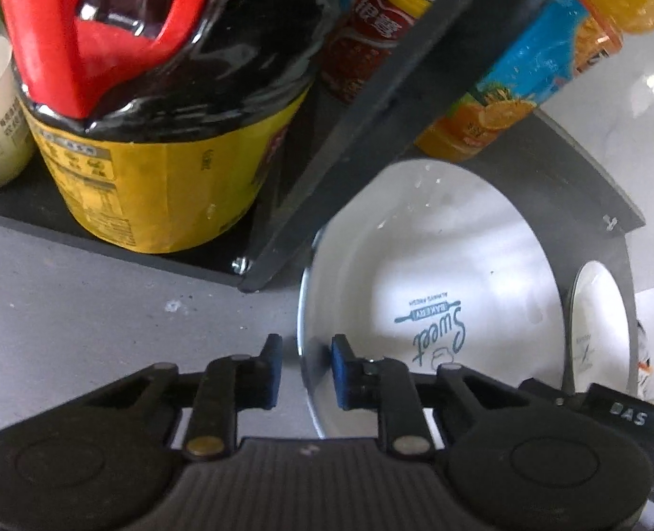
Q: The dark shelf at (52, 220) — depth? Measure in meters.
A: 0.124 meters
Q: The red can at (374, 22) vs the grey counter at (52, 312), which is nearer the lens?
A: the grey counter
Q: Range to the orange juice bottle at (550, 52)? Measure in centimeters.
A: 14.0 centimeters
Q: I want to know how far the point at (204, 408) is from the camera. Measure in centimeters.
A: 7.1 centimeters
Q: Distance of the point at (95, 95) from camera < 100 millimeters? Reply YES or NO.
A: YES
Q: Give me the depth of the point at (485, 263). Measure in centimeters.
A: 24.0 centimeters
